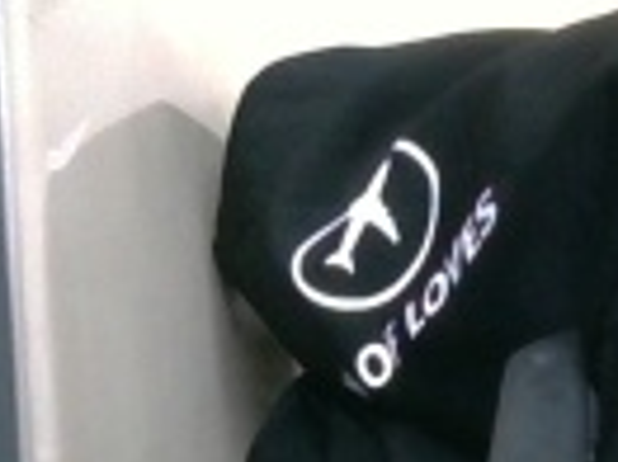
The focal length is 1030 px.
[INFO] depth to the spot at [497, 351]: 4.6 inches
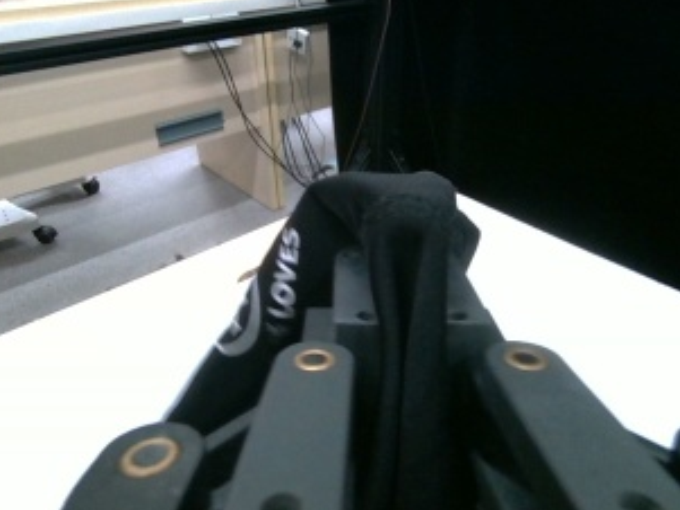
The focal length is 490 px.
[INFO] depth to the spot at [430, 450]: 2.9 inches
